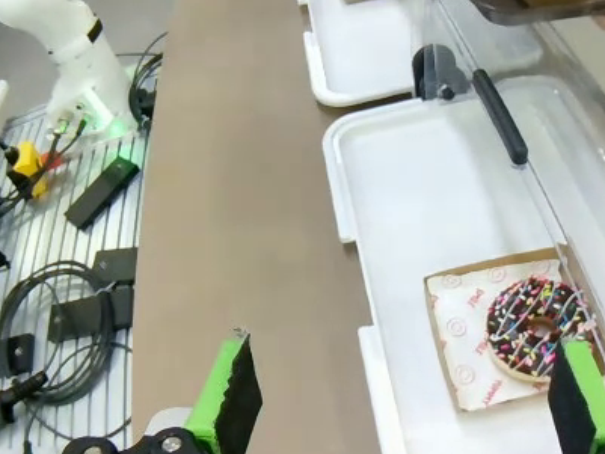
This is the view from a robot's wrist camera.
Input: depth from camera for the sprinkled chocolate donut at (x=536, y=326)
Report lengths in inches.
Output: roughly 16.5 in
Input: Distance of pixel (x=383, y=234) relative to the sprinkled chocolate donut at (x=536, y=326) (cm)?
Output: roughly 18.8 cm
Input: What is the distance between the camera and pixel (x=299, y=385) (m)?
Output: roughly 0.488 m
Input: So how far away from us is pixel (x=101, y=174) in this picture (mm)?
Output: roughly 943 mm
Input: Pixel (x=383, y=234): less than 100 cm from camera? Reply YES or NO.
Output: YES
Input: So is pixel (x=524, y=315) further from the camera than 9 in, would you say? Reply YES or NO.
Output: YES
